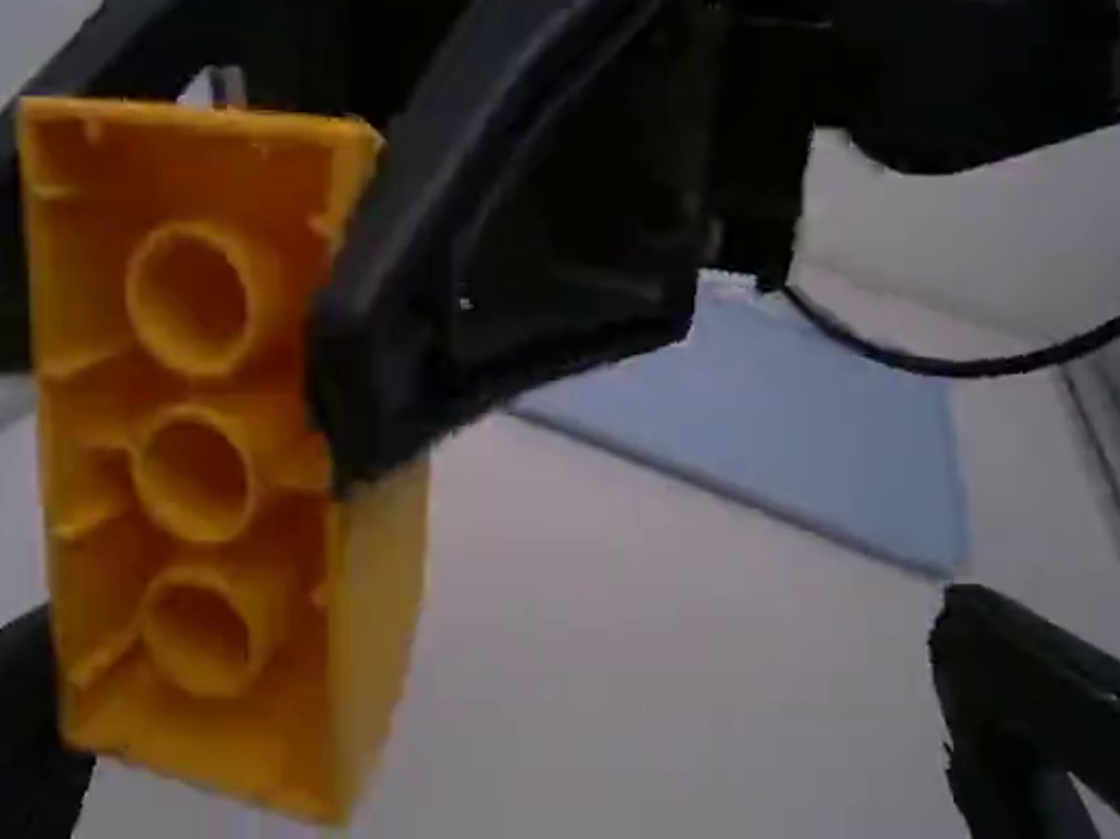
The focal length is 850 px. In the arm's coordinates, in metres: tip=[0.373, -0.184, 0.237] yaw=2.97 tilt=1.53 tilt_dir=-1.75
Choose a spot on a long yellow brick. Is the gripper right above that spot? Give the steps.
Long yellow brick: pixel (197, 669)
Where the gripper would land: below the picture
Gap right in the picture ≈ -0.031 m
Gap up in the picture ≈ -0.016 m (as if seen from straight overhead; perspective puts the point's pixel above the landing spot)
Picture right, in the arm's axes = (cos(yaw), sin(yaw)) = (cos(2.97), sin(2.97)) = (-0.985, 0.171)
Picture up, in the arm's axes = (-sin(yaw), cos(yaw)) = (-0.171, -0.985)
Move = gap right * picture right + gap up * picture up = -0.031 * (-0.985, 0.171) + (-0.016) * (-0.171, -0.985) = (0.033, 0.010) m
New position = tip + move = (0.373, -0.184) + (0.033, 0.010) = (0.406, -0.174) m
Length of the move = sqrt(0.033^2 + 0.010^2) = 0.034 m
Lined up (within 0.02 m)? 0.034 >= 0.02, so no
